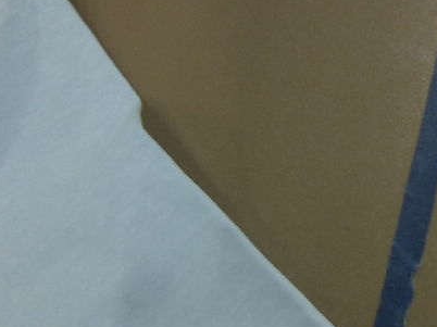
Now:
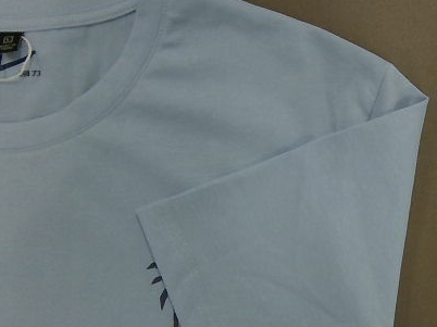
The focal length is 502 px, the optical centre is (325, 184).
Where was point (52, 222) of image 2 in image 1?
out of view
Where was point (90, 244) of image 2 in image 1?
out of view
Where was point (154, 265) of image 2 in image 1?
out of view
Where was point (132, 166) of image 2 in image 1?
out of view
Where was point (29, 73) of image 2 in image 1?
out of view
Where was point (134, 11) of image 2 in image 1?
out of view
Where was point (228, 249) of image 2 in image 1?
out of view
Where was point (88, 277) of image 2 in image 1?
out of view
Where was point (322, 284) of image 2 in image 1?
out of view
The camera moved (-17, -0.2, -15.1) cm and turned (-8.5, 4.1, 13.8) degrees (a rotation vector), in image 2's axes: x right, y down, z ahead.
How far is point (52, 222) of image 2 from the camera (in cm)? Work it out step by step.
Same point in image 1: out of view, so can't triangulate
Depth by eye ≈ 30.6 cm
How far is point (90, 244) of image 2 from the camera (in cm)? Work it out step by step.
Same point in image 1: out of view, so can't triangulate
Depth by eye ≈ 30.6 cm
